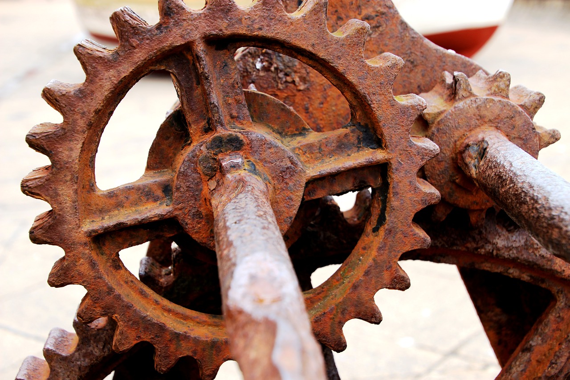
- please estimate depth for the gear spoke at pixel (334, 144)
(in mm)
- about 707 mm
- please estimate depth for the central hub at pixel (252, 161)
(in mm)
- about 670 mm
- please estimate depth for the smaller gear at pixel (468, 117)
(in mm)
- about 737 mm
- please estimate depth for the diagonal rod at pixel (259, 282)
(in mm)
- about 511 mm
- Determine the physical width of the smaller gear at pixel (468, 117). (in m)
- about 0.123 m
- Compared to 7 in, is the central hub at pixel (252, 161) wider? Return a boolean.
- false
